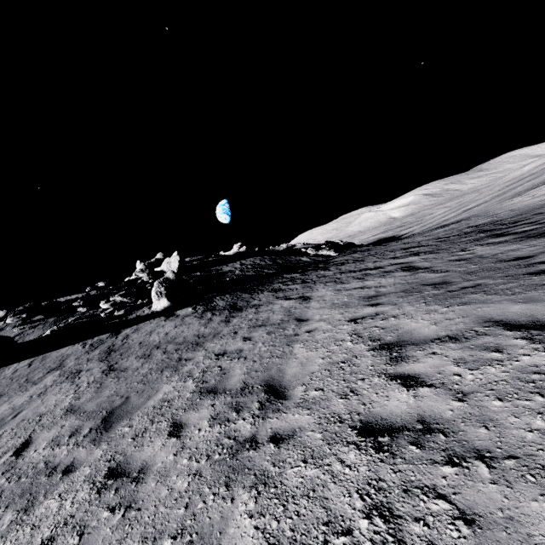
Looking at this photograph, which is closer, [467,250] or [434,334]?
[434,334]

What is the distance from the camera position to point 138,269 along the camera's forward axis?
33.7 metres

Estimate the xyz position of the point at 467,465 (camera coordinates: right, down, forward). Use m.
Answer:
(1.70, 1.68, 2.38)

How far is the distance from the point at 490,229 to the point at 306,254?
22.0 m

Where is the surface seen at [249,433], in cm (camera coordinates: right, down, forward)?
(-35, 246, 418)

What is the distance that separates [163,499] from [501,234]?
594 inches

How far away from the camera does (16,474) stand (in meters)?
5.24

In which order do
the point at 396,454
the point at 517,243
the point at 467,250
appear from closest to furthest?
the point at 396,454, the point at 517,243, the point at 467,250

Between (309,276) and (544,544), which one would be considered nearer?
(544,544)

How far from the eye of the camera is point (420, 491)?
2316 millimetres

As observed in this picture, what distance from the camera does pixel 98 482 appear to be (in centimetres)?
427

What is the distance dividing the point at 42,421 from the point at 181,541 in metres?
6.76

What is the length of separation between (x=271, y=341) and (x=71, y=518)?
5278mm

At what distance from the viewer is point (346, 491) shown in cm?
260

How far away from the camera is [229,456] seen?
12.5 ft

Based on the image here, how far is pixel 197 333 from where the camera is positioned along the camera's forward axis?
11.5 m

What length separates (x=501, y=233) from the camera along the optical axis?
12266mm

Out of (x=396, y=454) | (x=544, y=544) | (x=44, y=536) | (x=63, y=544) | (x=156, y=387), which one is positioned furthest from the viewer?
(x=156, y=387)

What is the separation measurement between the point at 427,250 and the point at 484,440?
13.8 metres

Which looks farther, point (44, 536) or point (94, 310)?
point (94, 310)

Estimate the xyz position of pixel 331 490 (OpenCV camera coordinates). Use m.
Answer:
(0.58, 2.14, 2.69)

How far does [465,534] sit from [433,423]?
1.16m

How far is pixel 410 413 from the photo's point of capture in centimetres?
327
